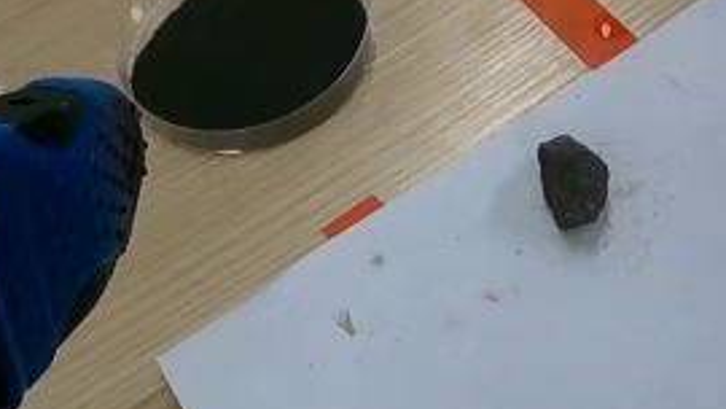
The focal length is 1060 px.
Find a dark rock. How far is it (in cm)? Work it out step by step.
Location: (574, 173)
Edge pixels: (560, 136), (589, 222)
Size in pixels = √((589 − 560)² + (222 − 136)²) = 91 px
Physical size ≈ 2.7 cm
Depth = focal length × physical size / size in pixels = 1060 × 2.7 / 91 = 31.5 cm
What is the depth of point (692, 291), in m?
0.303
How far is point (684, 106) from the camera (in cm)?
33.9
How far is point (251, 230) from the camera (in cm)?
32.8
